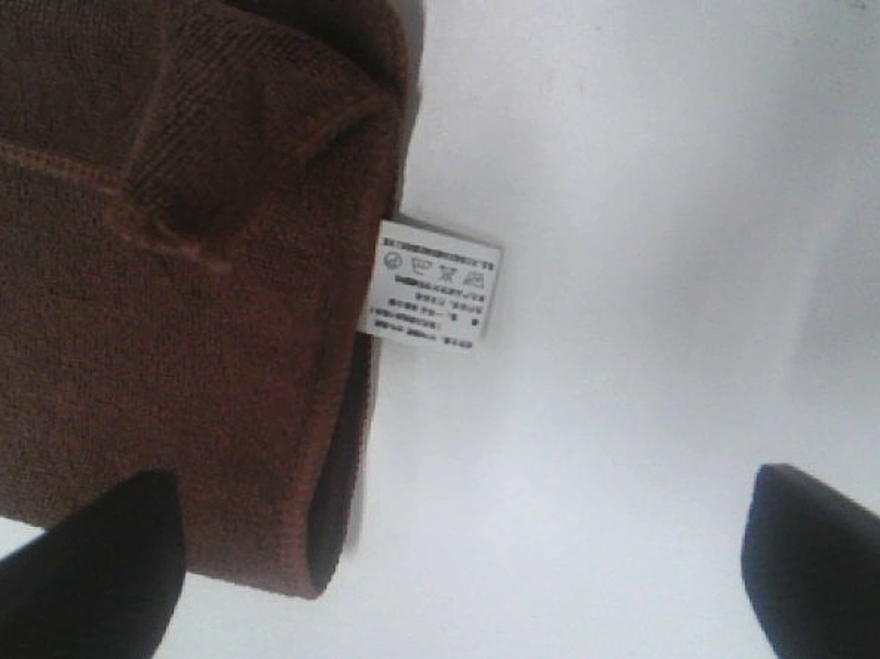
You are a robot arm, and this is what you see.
- the small white printed label forward separation from the fingertips along the gripper's axis (centimetres): 5.2
- sideways move to the small white printed label (centimetres; use signs: + is right): -0.5
- Wrist image vertical direction from the gripper axis for the small white printed label: up
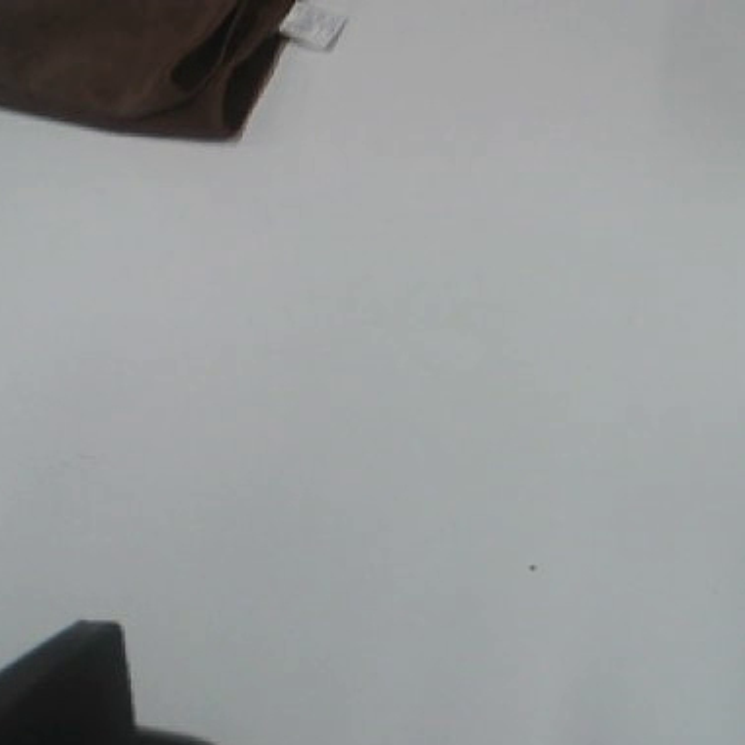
- the towel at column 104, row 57 forward separation from the fingertips along the gripper's axis (centimetres): 40.1
- sideways move to the towel (centimetres; count right as positive): -17.2
- Wrist image vertical direction from the gripper axis for the towel: up
